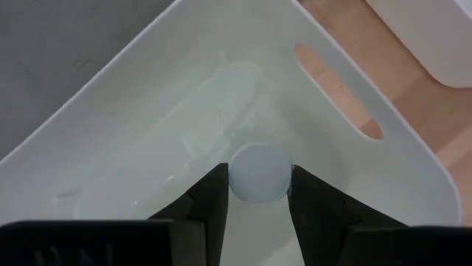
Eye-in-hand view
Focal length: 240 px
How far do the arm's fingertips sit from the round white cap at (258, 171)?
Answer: 1.2 cm.
